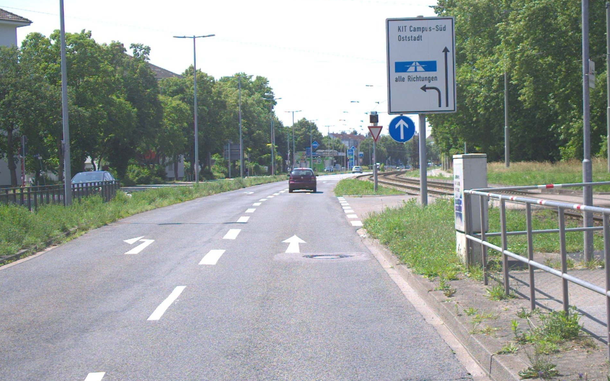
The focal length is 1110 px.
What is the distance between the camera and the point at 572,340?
8233mm

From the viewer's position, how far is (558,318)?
9278 millimetres

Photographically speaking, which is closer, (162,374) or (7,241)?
(162,374)

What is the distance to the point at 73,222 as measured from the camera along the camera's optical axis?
24005 mm

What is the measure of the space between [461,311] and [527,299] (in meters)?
0.84

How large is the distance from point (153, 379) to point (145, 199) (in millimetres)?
31976

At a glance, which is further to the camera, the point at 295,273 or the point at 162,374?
the point at 295,273

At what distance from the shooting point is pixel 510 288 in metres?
11.1

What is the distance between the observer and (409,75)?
2432 centimetres

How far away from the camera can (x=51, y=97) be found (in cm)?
7669

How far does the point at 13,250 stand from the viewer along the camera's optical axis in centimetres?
1754

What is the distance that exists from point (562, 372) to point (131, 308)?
5921 millimetres

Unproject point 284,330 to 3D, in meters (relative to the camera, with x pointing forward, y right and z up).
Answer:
(10.13, -0.19, -1.27)

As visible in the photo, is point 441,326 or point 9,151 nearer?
point 441,326

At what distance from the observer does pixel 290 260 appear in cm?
1729

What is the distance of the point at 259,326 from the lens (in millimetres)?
10420

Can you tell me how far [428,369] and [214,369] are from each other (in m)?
1.62

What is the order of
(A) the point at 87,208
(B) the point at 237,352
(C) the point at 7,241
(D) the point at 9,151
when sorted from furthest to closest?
(D) the point at 9,151
(A) the point at 87,208
(C) the point at 7,241
(B) the point at 237,352

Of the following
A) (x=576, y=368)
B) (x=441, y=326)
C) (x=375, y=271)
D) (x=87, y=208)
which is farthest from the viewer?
(x=87, y=208)

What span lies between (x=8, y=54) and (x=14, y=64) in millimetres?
3422

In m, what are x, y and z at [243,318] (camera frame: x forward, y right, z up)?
(11.02, -0.61, -1.26)

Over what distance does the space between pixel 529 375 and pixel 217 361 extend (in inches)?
101

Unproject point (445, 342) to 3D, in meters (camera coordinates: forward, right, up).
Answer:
(9.59, 1.21, -1.31)
